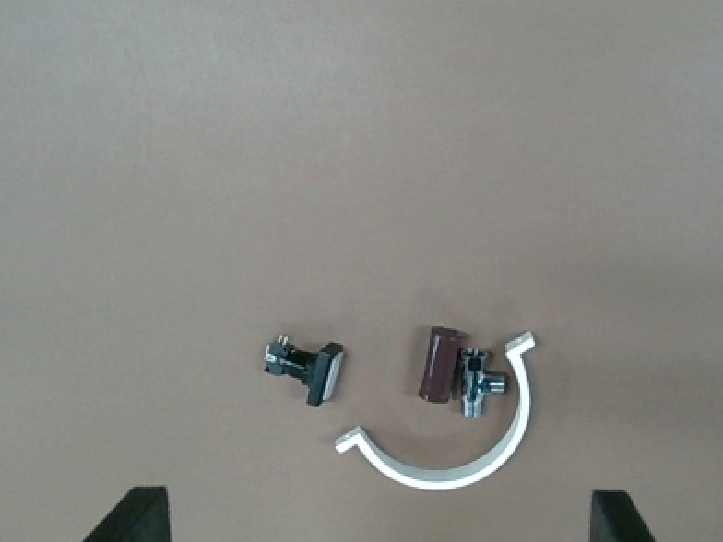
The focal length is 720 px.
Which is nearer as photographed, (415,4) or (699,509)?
(415,4)

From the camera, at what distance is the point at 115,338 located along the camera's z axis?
2.169 feet

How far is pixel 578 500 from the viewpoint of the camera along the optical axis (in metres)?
0.64

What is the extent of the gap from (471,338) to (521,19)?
0.898ft

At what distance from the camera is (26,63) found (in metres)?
0.62

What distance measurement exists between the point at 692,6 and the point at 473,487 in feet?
1.50

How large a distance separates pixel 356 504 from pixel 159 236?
11.84 inches

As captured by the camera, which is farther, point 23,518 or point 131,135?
point 23,518

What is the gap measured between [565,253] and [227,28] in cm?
34.2

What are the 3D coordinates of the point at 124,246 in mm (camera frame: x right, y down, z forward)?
(-206, -22, 645)

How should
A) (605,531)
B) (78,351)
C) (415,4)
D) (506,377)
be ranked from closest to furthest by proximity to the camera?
(605,531), (415,4), (506,377), (78,351)

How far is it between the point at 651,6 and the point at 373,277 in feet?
1.06

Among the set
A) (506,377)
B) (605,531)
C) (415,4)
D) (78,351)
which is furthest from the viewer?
(78,351)

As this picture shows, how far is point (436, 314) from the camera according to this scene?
2.057 ft

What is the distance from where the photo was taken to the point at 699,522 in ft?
2.09

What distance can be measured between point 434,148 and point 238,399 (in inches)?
11.21

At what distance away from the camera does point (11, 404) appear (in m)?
0.68

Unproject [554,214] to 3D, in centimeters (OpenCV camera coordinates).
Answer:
(16.6, -4.8, 60.0)

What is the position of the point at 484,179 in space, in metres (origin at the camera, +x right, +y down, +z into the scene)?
(0.105, -0.078, 0.602)

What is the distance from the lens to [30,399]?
680 millimetres

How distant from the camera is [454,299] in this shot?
24.52 inches

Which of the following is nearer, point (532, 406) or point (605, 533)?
point (605, 533)

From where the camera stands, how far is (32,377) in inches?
26.61
